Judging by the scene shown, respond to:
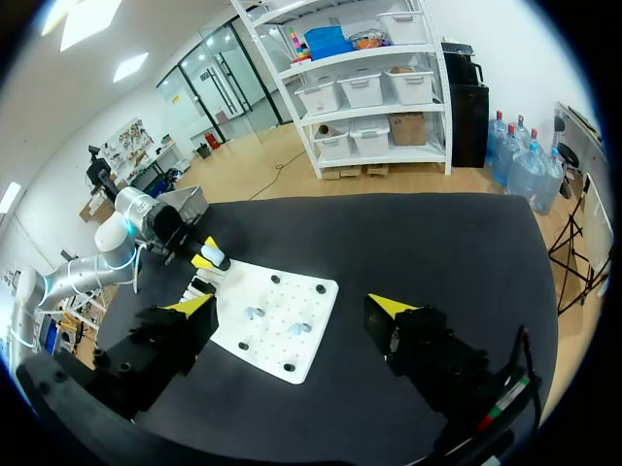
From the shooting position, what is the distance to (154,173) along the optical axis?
3.323 m

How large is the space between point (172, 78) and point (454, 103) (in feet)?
16.265

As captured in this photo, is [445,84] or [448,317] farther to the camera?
[445,84]

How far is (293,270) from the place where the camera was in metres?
0.338

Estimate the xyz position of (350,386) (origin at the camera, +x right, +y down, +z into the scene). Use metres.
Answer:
(0.062, 0.193, 0.185)

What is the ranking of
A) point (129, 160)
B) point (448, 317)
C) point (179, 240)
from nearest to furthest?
point (448, 317)
point (179, 240)
point (129, 160)

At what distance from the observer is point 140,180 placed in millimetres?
3058

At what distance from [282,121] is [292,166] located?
1.793 m

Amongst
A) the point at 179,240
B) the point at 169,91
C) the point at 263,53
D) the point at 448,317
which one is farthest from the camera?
the point at 169,91

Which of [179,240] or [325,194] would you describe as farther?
[325,194]

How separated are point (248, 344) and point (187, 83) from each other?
485.6 centimetres

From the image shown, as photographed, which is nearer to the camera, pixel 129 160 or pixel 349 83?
pixel 349 83

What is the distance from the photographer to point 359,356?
20.8cm

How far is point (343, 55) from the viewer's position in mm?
920

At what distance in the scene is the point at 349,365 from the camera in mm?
205

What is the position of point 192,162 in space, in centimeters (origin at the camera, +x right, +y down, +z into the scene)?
(-248.8, -150.9, 423.7)

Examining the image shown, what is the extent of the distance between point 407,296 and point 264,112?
3.866 metres

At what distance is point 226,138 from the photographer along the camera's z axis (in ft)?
13.531

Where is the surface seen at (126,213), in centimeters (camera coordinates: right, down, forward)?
(-40.6, -3.2, 36.0)

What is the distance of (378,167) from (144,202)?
5.271 feet

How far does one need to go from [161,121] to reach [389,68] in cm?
462.6

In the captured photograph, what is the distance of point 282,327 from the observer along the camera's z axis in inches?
10.60

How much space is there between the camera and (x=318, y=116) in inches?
52.87
